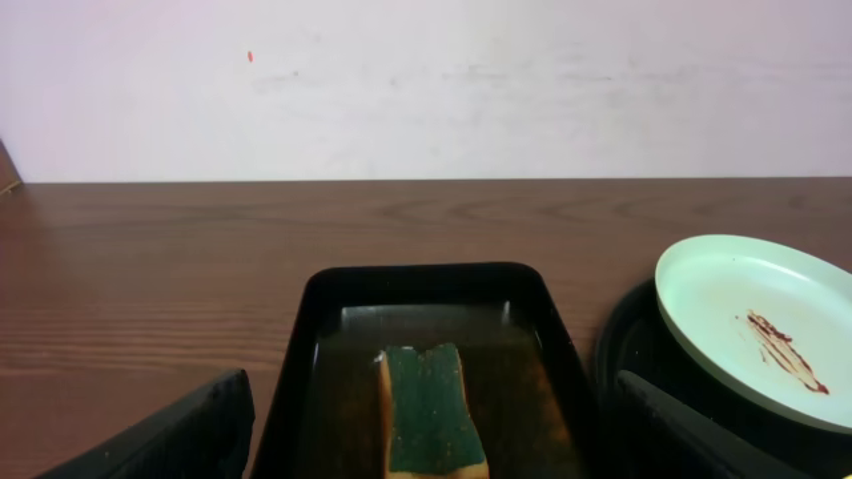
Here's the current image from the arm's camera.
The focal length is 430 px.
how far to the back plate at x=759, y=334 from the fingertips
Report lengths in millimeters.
336 millimeters
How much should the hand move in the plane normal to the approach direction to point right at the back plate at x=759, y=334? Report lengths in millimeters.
right 247 millimeters, then down 132 millimeters
